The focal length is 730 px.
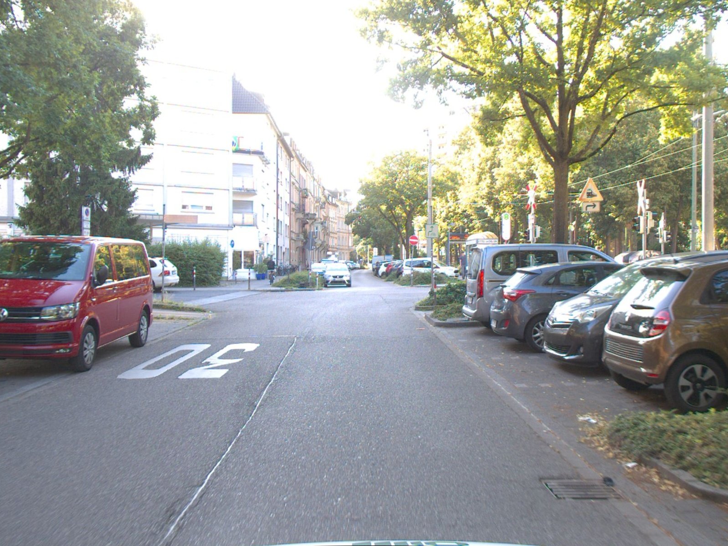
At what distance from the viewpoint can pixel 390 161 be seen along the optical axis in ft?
230

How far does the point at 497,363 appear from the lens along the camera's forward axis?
11.3 meters

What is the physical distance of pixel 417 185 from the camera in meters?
66.8

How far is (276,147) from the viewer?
260ft

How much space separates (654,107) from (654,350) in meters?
10.7

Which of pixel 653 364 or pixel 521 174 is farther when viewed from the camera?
pixel 521 174

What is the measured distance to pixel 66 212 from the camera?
35757 mm

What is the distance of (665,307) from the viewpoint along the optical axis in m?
7.49

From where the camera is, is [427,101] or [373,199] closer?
[427,101]

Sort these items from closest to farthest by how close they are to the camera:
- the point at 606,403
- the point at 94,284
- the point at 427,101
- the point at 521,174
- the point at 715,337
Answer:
the point at 715,337 < the point at 606,403 < the point at 94,284 < the point at 427,101 < the point at 521,174

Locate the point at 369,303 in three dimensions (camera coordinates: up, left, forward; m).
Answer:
(-1.00, -0.20, 25.05)

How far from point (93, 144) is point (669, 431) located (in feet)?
74.6

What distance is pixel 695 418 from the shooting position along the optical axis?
643 centimetres

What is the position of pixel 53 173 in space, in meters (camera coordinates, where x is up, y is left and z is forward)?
(4.67, 15.25, 36.24)

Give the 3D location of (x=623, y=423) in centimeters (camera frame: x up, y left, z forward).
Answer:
(-129, -233, 659)

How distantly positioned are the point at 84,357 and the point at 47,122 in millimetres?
12304

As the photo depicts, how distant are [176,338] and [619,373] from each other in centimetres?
951

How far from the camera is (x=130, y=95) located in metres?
23.1

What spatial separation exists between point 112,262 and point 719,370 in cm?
918

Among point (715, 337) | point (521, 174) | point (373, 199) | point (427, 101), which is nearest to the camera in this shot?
point (715, 337)

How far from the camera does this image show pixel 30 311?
10.2 metres

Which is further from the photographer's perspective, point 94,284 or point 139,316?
point 139,316

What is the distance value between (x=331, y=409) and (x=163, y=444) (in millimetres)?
2022
